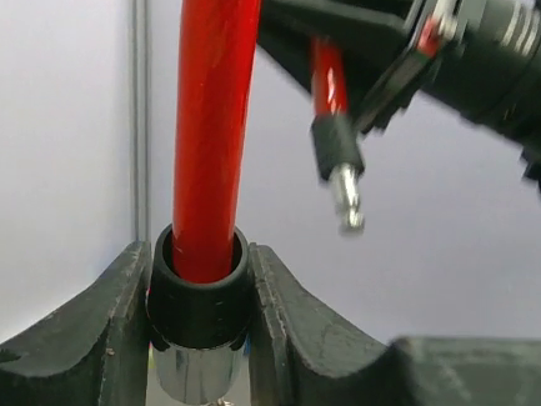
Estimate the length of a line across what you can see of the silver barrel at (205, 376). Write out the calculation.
Real span ≈ 1.9 cm
Opposite edges: (155, 373), (235, 378)
Span in pixels = √((235 − 155)² + (378 − 373)²) = 80 px
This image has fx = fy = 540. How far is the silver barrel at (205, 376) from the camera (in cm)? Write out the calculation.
Distance from the camera = focal length × real span / span in pixels = 540 × 1.9 / 80 = 12.8 cm
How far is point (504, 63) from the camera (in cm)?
23.7
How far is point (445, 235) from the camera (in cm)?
79.6
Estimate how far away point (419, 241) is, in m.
0.819
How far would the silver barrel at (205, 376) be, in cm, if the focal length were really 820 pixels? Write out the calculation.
Distance from the camera = focal length × real span / span in pixels = 820 × 1.9 / 80 = 19.5 cm
